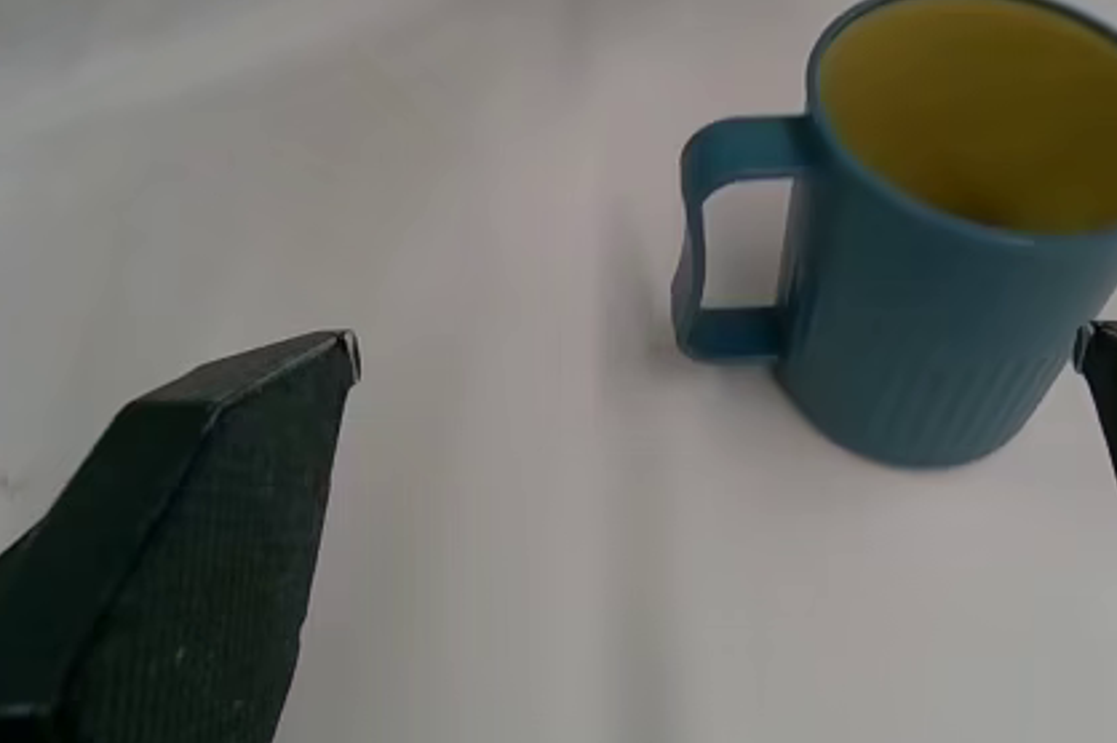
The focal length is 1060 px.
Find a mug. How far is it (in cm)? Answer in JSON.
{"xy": [909, 314], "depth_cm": 21.8}
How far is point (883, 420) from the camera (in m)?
0.25
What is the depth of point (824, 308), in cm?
23.6
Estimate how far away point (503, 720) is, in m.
0.22
